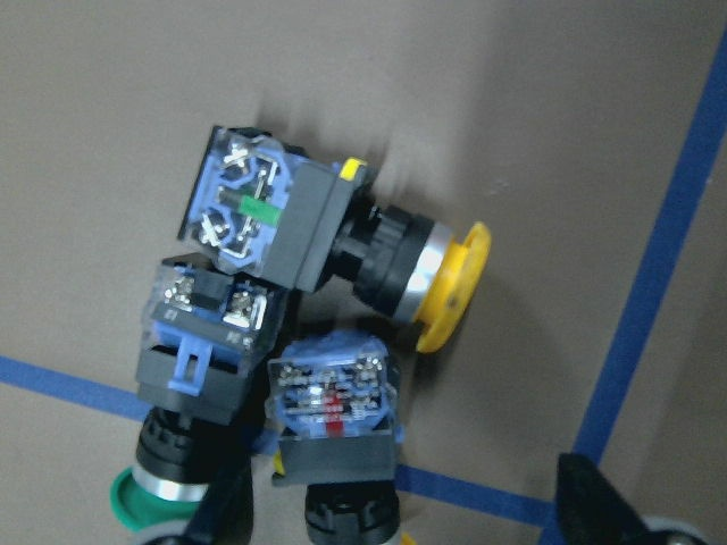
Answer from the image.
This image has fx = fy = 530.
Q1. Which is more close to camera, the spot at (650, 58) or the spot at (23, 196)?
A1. The spot at (650, 58).

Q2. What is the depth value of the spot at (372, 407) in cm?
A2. Roughly 14.5 centimetres.

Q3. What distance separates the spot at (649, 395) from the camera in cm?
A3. Roughly 16.5 centimetres.

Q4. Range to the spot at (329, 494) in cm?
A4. Roughly 15.3 centimetres.

